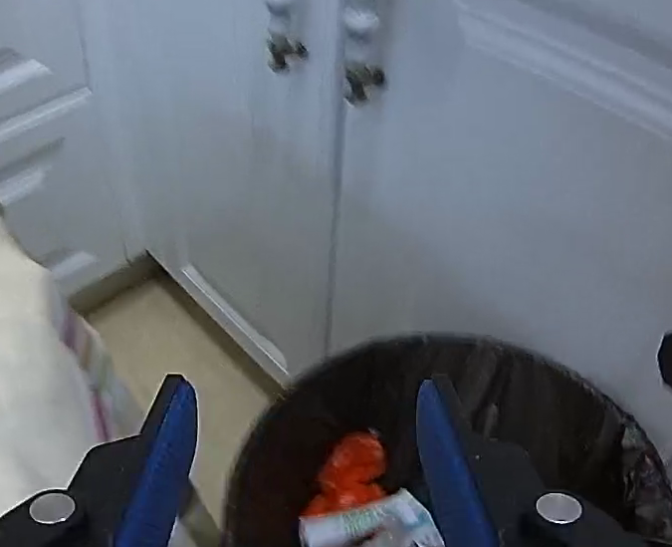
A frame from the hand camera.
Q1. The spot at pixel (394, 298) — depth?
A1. 52.8 cm

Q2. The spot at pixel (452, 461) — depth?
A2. 9.9 cm

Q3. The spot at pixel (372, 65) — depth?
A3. 39.6 cm

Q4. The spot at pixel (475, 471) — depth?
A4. 9.4 cm

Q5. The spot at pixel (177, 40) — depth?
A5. 57.1 cm

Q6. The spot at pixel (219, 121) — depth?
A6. 58.9 cm

